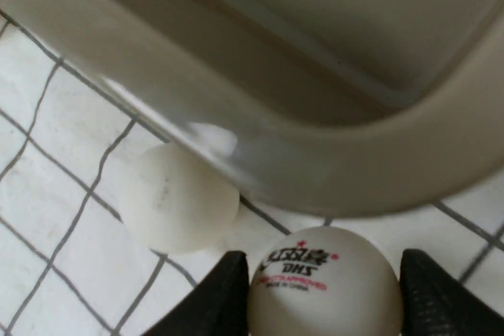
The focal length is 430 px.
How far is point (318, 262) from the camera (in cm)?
10.1
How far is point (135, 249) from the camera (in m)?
0.181
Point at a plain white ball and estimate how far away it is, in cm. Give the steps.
Position in the image: (178, 202)
Edge pixels: (131, 166), (217, 240)
Apparent span = √((217 - 131)² + (240 - 166)²) = 113 px
Physical span ≈ 3.8 cm
Depth = focal length · physical span / apparent span = 430 · 3.8 / 113 = 14.5 cm
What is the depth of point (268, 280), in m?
0.100
